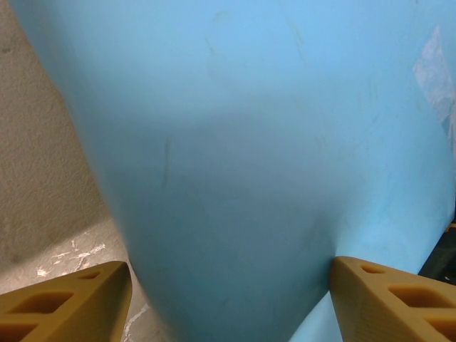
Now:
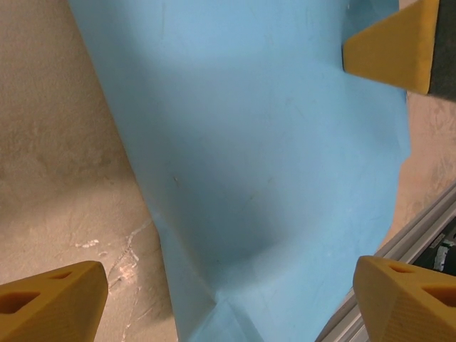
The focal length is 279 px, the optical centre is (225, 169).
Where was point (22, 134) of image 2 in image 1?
out of view
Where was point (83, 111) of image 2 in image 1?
[68, 194]
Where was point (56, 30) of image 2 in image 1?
[29, 99]
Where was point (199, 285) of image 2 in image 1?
out of view
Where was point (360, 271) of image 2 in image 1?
on the gripper
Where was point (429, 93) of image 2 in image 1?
moved
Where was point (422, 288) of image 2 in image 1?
on the gripper
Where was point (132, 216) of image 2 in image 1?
[130, 303]
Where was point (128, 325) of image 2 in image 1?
out of view
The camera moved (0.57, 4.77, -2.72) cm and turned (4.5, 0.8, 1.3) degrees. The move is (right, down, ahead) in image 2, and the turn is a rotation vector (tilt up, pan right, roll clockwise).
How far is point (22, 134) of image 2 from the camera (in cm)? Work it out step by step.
Same point in image 1: out of view, so can't triangulate
Depth by eye ~ 12.0 cm
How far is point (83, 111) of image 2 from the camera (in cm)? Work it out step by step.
Same point in image 1: (68, 194)
Lens distortion: small
Corrected for the turn = (68, 194) rotated by (-4.5, -0.8, -1.3) degrees = (62, 220)
Disparity in y = 220 - 111 = 109 px
Pixels from centre = 220 - 169 = 51 px
Depth = (focal length * move down - pixels from centre * move ahead) / disparity = (279 * 4.77 - 51 * (-2.72)) / 109 = (1330.83 - (-138.72)) / 109 = 1469.55 / 109 = 13.5 cm
